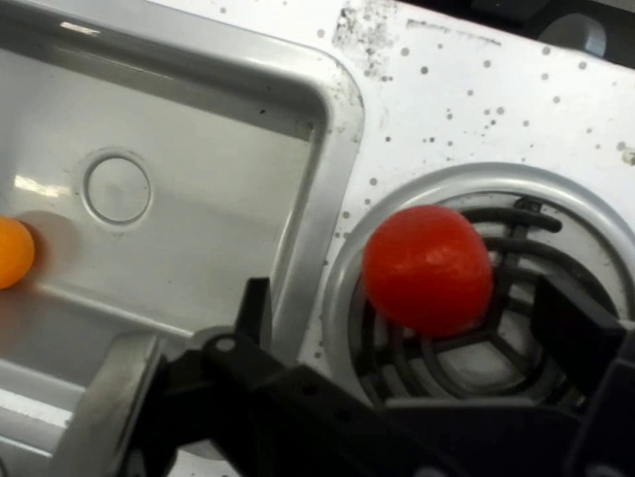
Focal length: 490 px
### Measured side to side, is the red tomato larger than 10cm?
No.

